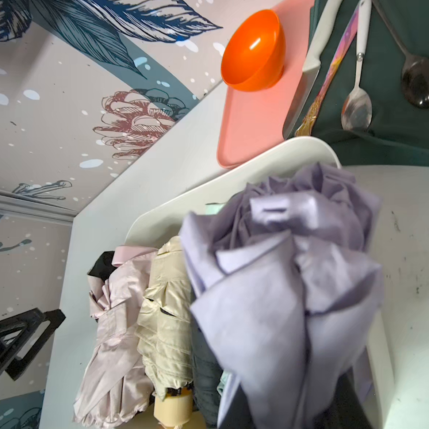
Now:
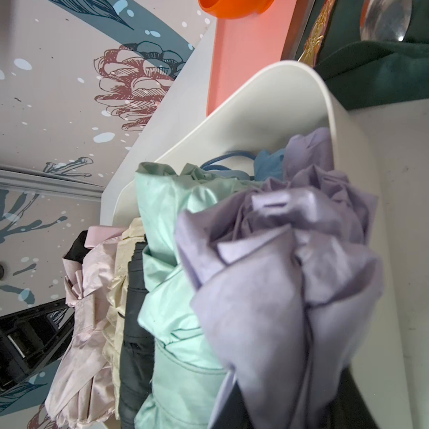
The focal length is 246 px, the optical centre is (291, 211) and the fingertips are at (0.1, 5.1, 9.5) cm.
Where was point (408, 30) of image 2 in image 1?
[370, 124]
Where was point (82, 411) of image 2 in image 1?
[114, 408]
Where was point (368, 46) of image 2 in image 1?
[346, 132]
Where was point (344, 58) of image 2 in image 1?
[332, 135]
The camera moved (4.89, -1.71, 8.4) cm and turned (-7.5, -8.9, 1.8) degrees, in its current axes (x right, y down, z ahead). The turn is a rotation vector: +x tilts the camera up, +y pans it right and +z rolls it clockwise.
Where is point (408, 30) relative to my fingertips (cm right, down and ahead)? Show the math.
In image 1: (370, 124)
Lens distortion: small
With the camera's turn undone = (370, 124) rotated by (7.5, 8.9, -1.8) degrees = (418, 75)
Shift in y = 75 - 30 = 45 px
Pixels from centre = 75 - 211 = -136 px
Depth = (focal length · move down - pixels from centre · move ahead) / shift = (246 · (-1.71) - (-136) · 8.4) / 45 = (-420.66 - (-1142.4)) / 45 = 721.74 / 45 = 16.0 cm
Right of the camera ≈ 7.6 cm
Down from the camera ≈ -11.0 cm
From the fingertips = (right, down, depth) - fingertips = (7.6, -11.0, 16.0) - (0.1, 5.1, 9.5) = (7.5, -16.1, 6.5) cm
Is that point where the fingertips would close? no
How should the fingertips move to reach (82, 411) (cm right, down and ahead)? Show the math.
In image 1: (114, 408)
Lens distortion: small
With the camera's turn undone = (114, 408) rotated by (7.5, 8.9, -1.8) degrees = (183, 350)
Shift in x = 183 - 82 = 101 px
Pixels from centre = 183 - 291 = -108 px
Depth = (focal length · move right - pixels from centre · move ahead) / shift = (246 · 4.89 - (-108) · 8.4) / 101 = (1202.94 - (-907.2)) / 101 = 2110.14 / 101 = 20.9 cm
Right of the camera ≈ -17.8 cm
Down from the camera ≈ 15.9 cm
From the fingertips = (right, down, depth) - fingertips = (-17.8, 15.9, 20.9) - (0.1, 5.1, 9.5) = (-17.9, 10.8, 11.4) cm
Is that point where the fingertips would close? no
